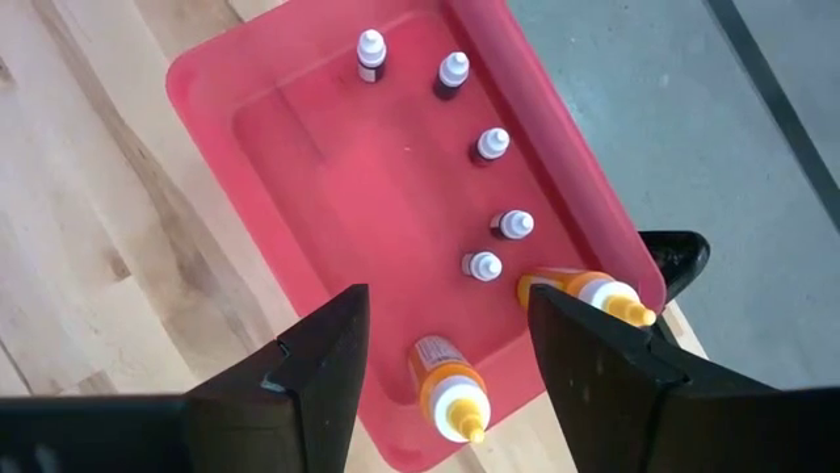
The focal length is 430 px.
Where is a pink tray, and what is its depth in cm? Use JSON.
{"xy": [362, 197], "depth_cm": 29.4}
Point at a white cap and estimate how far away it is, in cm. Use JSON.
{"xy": [453, 72], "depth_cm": 26.2}
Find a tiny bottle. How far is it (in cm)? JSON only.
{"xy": [372, 50], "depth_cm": 25.5}
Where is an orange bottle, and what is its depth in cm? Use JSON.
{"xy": [605, 293], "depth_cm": 20.9}
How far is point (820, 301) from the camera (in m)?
1.289
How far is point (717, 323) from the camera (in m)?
1.244
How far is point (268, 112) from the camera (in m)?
0.288
